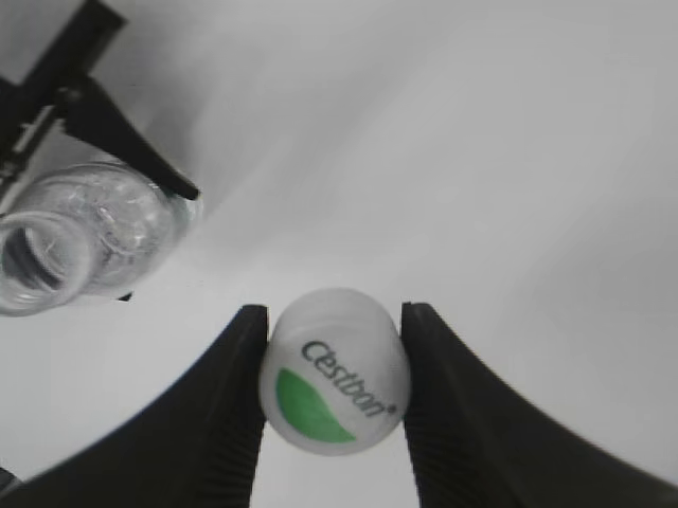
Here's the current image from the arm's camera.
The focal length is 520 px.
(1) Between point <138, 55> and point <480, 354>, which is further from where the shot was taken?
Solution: point <480, 354>
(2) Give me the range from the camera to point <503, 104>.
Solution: approx. 32.7 centimetres
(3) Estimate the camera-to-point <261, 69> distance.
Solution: approx. 30.5 centimetres
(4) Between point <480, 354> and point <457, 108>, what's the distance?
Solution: approx. 16.4 centimetres
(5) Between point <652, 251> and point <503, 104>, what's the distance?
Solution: approx. 14.7 centimetres
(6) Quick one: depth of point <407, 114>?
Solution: approx. 32.0 centimetres
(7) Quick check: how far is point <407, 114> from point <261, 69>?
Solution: approx. 9.2 centimetres
